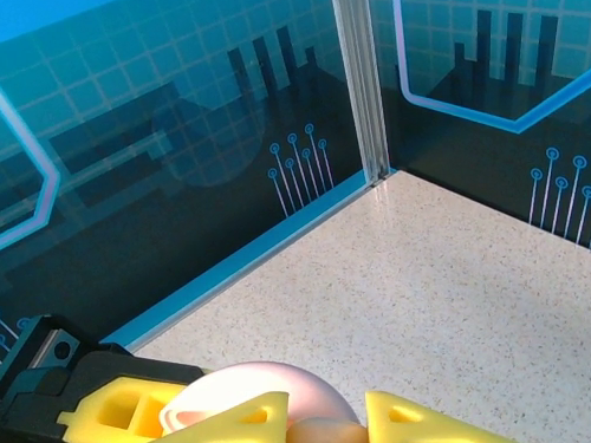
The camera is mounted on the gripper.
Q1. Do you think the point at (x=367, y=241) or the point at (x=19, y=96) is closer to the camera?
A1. the point at (x=19, y=96)

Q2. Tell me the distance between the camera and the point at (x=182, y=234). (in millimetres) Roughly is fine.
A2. 742 millimeters

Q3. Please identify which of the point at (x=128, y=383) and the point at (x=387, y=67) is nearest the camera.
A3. the point at (x=128, y=383)

